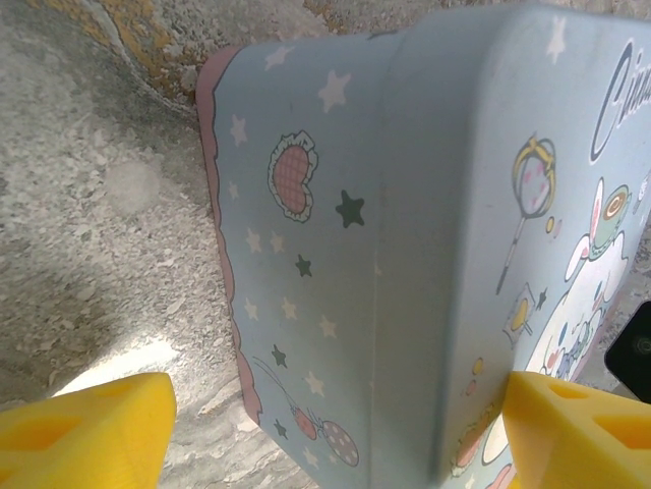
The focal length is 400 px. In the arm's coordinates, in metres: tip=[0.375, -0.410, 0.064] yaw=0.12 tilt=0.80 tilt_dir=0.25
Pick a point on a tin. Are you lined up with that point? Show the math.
Tin: at (407, 204)
Going straight down, the gripper lands at: (336, 395)
Gap right in the picture ≈ -0.006 m (as if seen from straight overhead; perspective puts the point's pixel right of the landing spot)
Gap up in the picture ≈ 0.050 m
Picture right, in the arm's axes = (cos(yaw), sin(yaw)) = (cos(0.12), sin(0.12)) = (0.993, 0.120)
Picture up, in the arm's axes = (-sin(yaw), cos(yaw)) = (-0.120, 0.993)
Move = gap right × picture right + gap up × picture up = -0.006 × (0.993, 0.120) + 0.050 × (-0.120, 0.993) = (-0.012, 0.049) m
Target = tip + move = (0.375, -0.410) + (-0.012, 0.049) = (0.363, -0.361) m
Length of the move = √((-0.012)² + 0.049²) = 0.050 m
Lined up (within 0.02 m)? 0.050 ≥ 0.02, so no
